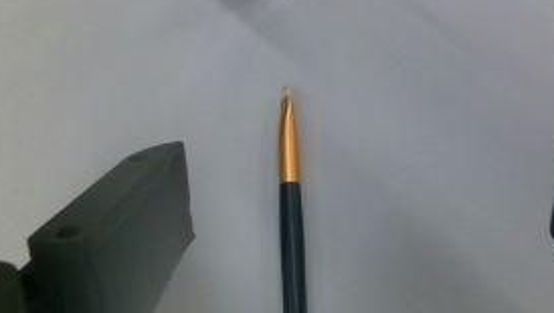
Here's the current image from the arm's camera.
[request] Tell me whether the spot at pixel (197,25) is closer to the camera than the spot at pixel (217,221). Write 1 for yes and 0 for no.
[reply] 0
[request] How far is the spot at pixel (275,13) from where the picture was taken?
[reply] 19.5 cm
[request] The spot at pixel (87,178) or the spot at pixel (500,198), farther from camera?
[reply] the spot at pixel (87,178)
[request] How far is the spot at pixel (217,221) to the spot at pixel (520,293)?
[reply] 10.5 cm
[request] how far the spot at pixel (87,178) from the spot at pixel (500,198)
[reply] 15.1 cm
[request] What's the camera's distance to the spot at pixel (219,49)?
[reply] 19.0 cm
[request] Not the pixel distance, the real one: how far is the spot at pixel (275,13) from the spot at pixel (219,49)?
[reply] 3.1 cm
